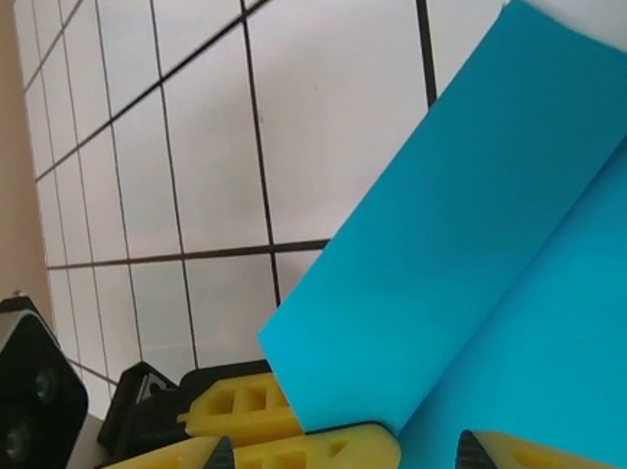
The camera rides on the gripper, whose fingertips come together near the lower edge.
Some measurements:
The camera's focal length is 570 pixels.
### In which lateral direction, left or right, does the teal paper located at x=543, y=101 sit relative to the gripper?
Right

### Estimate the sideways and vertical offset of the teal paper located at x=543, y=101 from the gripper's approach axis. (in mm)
Right: 45 millimetres / up: 46 millimetres

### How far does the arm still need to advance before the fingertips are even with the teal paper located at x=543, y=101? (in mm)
61 millimetres

